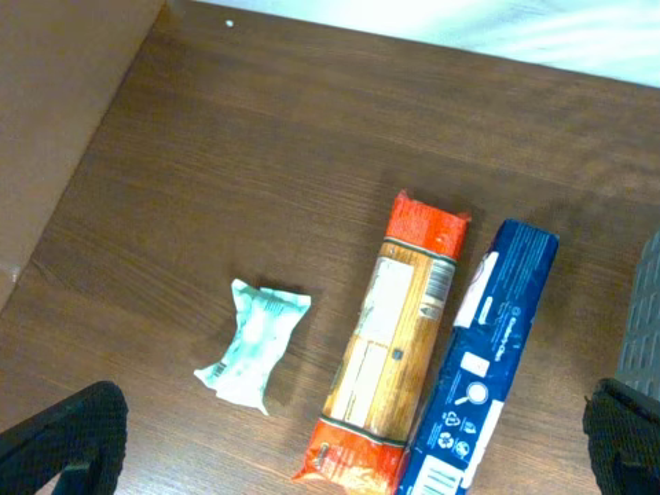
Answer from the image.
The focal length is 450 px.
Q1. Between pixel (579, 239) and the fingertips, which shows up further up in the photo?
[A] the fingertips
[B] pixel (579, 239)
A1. [B] pixel (579, 239)

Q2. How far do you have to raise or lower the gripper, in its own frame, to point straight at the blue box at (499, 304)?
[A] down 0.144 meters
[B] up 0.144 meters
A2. [A] down 0.144 meters

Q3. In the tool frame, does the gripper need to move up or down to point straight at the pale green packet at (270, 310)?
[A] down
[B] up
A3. [A] down

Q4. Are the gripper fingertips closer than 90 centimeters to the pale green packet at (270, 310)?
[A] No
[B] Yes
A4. [B] Yes

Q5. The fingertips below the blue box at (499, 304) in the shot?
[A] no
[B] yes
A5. [B] yes

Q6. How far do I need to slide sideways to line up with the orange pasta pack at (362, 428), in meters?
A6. Left 0.010 meters.

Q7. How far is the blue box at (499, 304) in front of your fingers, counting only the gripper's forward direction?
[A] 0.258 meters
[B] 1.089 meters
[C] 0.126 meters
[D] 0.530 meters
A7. [A] 0.258 meters

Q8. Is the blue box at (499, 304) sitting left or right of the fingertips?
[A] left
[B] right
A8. [B] right

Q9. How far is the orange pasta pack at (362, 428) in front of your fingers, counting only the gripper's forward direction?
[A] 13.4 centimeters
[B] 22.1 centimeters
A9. [B] 22.1 centimeters

